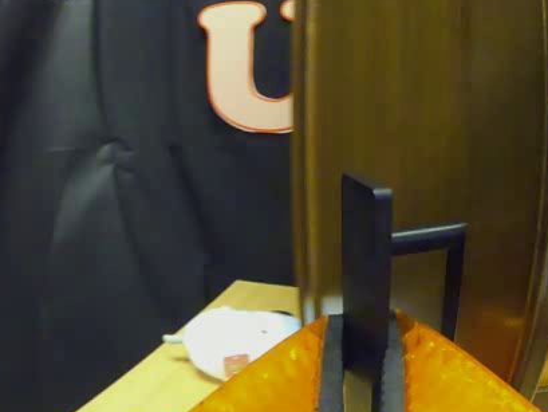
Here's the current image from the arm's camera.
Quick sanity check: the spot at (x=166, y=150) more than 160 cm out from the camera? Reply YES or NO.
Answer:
NO
